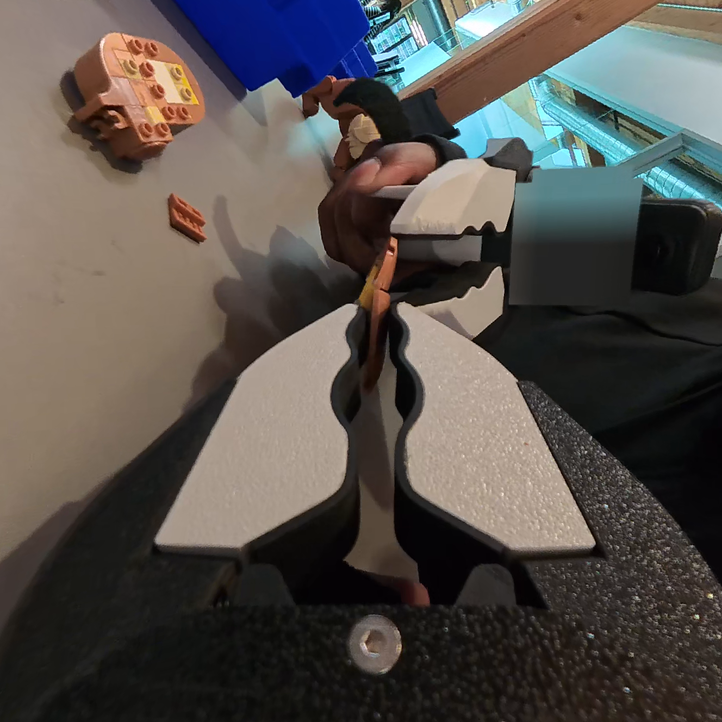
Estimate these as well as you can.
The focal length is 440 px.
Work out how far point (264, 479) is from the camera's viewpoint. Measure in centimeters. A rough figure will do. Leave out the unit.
7
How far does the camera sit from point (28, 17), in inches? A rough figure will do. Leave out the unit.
6
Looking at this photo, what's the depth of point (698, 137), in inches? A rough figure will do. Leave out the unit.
101
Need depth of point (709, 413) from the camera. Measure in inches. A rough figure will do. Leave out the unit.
10
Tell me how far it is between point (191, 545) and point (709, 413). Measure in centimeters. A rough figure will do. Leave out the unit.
30
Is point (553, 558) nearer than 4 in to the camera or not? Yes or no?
Yes
